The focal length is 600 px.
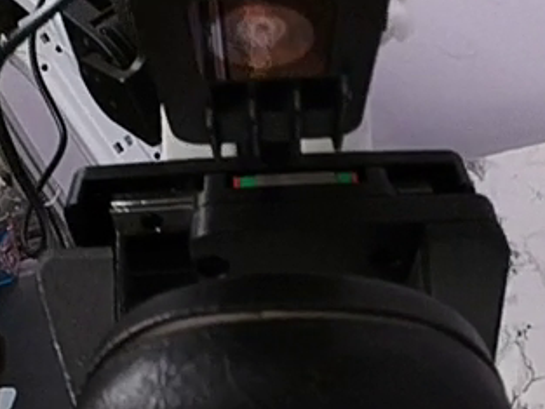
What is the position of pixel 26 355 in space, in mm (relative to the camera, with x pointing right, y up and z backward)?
(-292, -169, -652)

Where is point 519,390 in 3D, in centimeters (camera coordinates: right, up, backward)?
(18.5, -14.1, -41.2)

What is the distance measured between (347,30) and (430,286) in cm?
6.3

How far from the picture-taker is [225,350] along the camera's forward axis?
0.202 feet

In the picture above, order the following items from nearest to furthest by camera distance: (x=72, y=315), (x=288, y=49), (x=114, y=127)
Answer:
(x=288, y=49), (x=72, y=315), (x=114, y=127)

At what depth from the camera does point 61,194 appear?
76.0 centimetres

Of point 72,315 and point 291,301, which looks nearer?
point 291,301

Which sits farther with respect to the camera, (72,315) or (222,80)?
(72,315)

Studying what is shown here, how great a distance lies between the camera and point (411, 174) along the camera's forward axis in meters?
0.15

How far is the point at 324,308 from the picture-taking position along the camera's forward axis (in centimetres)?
6.4

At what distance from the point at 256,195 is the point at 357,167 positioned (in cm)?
2.6

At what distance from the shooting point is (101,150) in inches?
18.06

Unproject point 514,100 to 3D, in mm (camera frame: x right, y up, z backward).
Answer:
(278, 126, -655)

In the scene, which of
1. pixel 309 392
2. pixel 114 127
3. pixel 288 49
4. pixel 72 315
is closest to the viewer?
pixel 309 392

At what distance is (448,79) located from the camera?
0.65 m

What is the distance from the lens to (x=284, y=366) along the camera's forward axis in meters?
0.06

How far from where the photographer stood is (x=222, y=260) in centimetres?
13.3

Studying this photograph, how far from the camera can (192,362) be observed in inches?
2.41

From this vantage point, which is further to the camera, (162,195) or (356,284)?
(162,195)

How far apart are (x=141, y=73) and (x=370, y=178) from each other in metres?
0.13

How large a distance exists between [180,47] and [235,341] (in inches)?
1.73

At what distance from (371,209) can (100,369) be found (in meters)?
0.08
